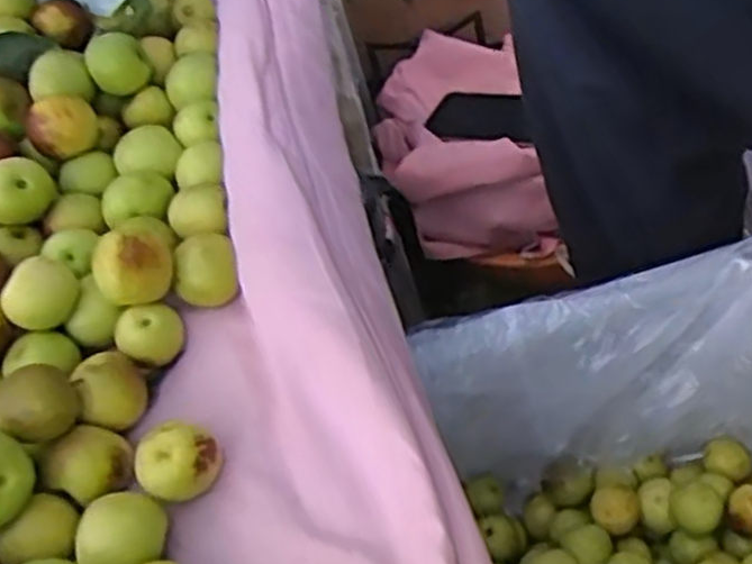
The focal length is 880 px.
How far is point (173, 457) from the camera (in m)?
0.335
